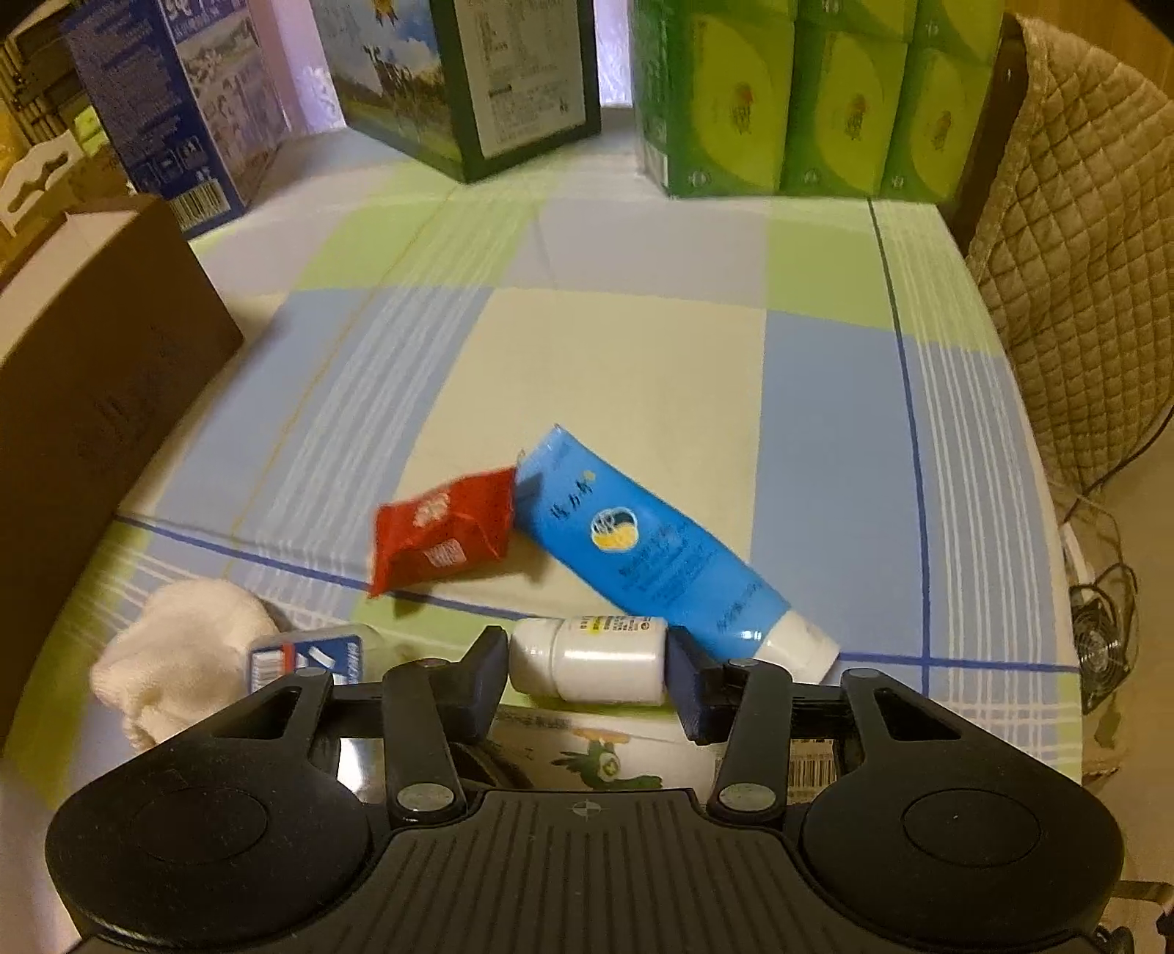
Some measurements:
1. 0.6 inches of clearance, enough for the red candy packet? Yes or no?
no
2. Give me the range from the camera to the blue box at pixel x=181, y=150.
roughly 11.4 inches
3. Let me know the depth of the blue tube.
roughly 7.6 inches
